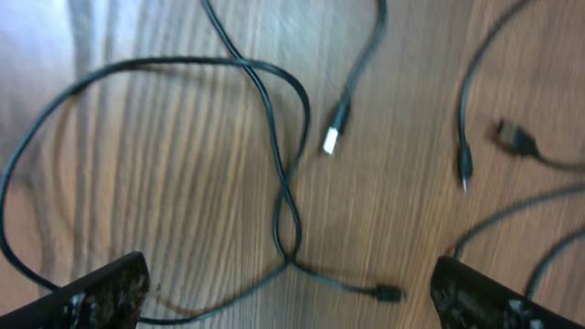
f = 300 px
Operator: Check whether the end effector's approach axis comes within 4.7 centimetres of the small plug at (x=388, y=292).
Robot: No.
Operator: If the end effector travels 3 centimetres straight along where it's pointed, does it stop short of the small plug at (x=388, y=292)?
Robot: Yes.
